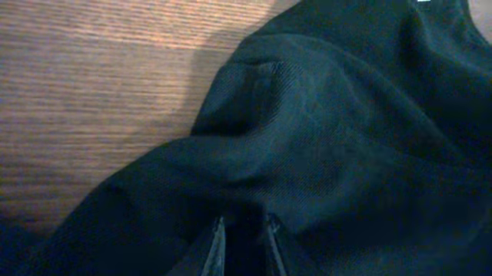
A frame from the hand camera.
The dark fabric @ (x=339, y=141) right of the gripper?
yes

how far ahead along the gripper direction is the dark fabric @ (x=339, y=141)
4.1 centimeters

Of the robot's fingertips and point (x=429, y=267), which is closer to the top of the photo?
the robot's fingertips

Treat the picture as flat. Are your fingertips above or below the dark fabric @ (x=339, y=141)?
below

